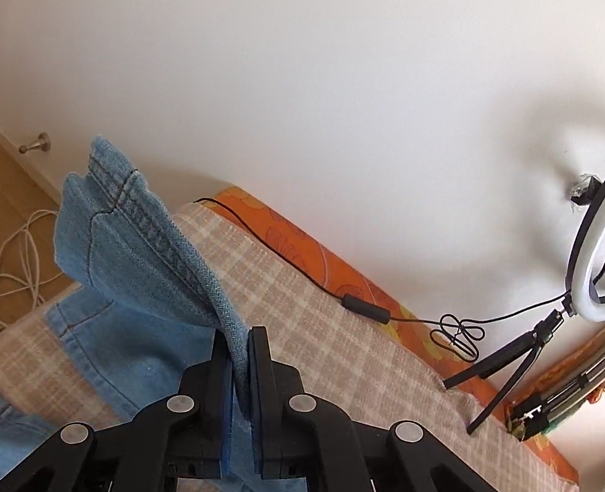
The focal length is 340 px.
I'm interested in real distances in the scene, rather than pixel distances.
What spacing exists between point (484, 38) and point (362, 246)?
33.8 cm

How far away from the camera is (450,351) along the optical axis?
52.4 centimetres

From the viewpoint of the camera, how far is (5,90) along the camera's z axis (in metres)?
0.571

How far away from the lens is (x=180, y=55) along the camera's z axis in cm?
43.5

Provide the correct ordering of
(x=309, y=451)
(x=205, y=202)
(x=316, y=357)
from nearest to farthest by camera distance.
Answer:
(x=309, y=451)
(x=316, y=357)
(x=205, y=202)

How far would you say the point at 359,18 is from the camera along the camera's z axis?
0.348m

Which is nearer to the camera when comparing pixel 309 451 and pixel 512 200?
pixel 309 451

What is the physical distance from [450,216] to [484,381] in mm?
322

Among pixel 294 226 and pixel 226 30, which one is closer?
pixel 226 30

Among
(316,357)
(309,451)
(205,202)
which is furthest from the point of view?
(205,202)

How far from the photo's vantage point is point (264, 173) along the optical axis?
19.61 inches

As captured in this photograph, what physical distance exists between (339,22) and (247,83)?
6.12 inches

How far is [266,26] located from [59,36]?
1.474 feet

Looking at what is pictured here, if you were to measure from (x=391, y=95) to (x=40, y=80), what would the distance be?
2.311ft

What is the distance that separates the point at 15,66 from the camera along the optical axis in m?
0.524

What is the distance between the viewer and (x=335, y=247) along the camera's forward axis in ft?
1.712

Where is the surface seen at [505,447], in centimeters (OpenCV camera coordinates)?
(36.6, 33.3, 44.2)

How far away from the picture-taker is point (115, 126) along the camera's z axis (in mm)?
534

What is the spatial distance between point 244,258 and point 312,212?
0.144 m

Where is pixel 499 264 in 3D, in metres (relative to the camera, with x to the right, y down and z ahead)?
(0.289, 0.026, 0.443)

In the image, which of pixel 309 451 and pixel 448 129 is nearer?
pixel 309 451

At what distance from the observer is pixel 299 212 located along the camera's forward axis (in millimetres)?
513

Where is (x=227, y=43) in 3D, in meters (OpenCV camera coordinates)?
(-0.093, -0.279, 0.409)
